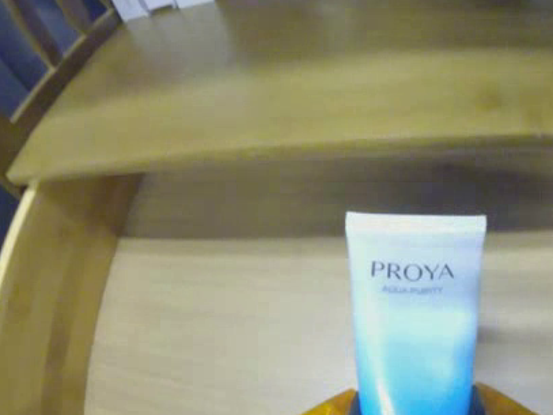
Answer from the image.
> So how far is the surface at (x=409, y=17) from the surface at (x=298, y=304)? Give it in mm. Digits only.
219
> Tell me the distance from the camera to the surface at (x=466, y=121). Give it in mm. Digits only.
169
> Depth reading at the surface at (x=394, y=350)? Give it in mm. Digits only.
114
